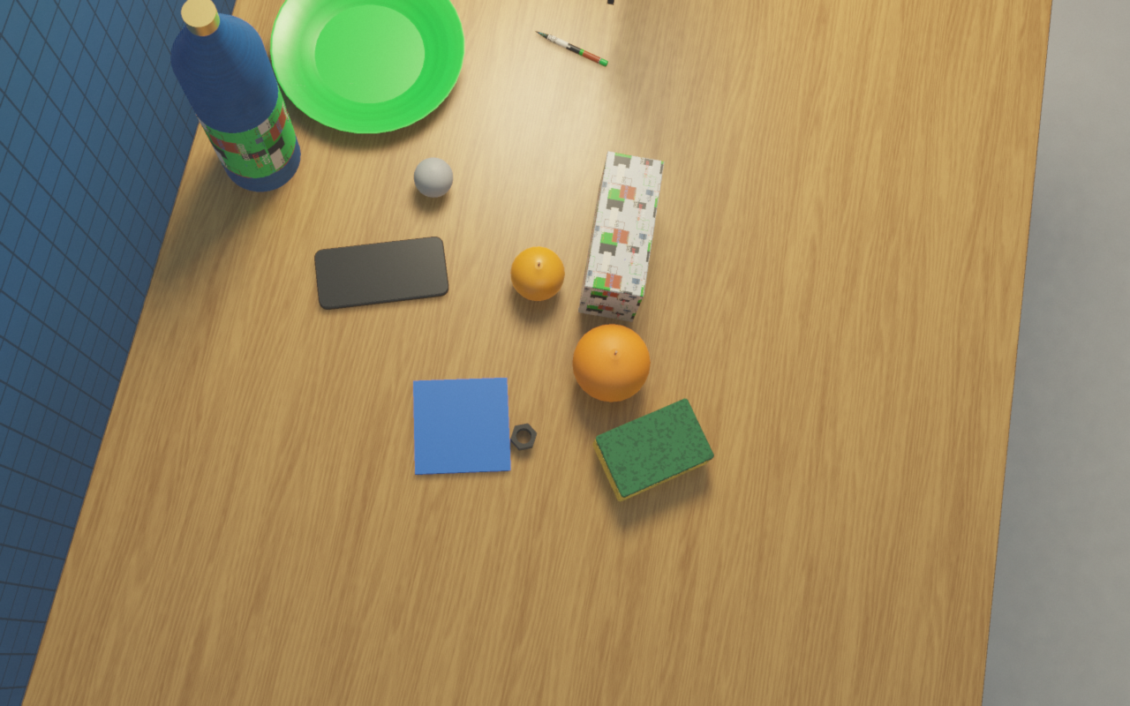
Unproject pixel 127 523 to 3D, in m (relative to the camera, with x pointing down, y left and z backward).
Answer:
(0.178, 0.457, -1.237)

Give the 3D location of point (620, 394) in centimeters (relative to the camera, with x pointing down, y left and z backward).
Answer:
(4.3, -5.8, -125.2)

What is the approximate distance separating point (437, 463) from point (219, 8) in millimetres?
930

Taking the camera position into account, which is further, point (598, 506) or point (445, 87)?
point (445, 87)

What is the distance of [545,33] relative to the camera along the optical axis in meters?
1.405

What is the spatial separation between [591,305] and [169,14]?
76.8 cm

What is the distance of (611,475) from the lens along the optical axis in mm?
1252

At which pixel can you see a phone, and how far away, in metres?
[380, 273], 1.316 metres

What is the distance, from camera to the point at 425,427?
1279mm

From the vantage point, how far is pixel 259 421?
1274 millimetres

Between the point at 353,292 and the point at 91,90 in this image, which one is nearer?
the point at 353,292

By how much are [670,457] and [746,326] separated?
0.189m

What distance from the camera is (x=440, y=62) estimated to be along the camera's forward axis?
1.381 metres

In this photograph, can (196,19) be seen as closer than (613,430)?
Yes

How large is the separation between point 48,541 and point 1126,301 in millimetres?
2016

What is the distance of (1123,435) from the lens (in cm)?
230.6

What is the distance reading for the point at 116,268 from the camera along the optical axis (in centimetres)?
161.4

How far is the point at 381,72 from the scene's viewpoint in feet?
4.530

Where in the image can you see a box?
[621,236]
